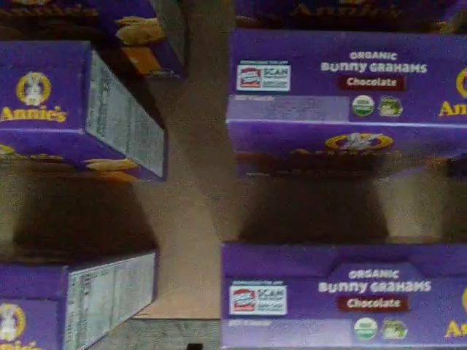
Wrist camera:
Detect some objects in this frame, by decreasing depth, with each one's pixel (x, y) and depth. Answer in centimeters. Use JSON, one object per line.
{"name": "purple snack box", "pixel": [143, 37], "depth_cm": 33.5}
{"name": "purple snack box", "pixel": [63, 111], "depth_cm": 21.6}
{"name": "purple snack box", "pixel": [301, 103], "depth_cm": 21.2}
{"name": "purple snack box", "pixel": [44, 307], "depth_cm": 20.0}
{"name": "purple snack box", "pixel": [370, 296], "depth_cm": 19.4}

